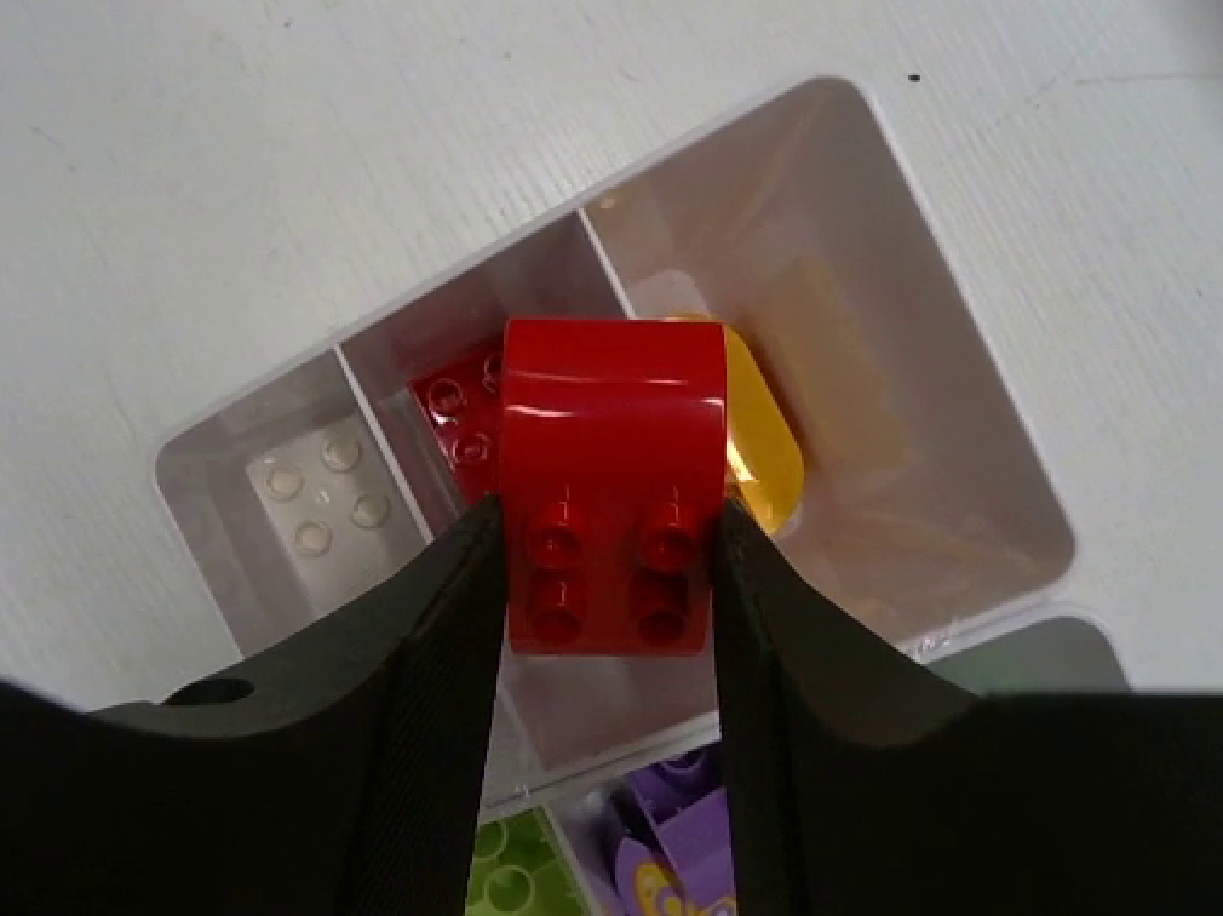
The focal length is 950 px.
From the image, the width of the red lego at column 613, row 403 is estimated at 3cm.
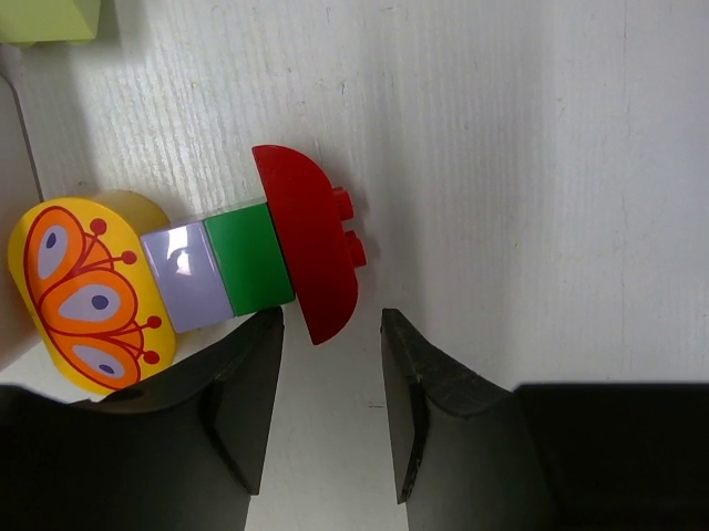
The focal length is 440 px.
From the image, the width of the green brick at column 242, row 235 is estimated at 2cm.
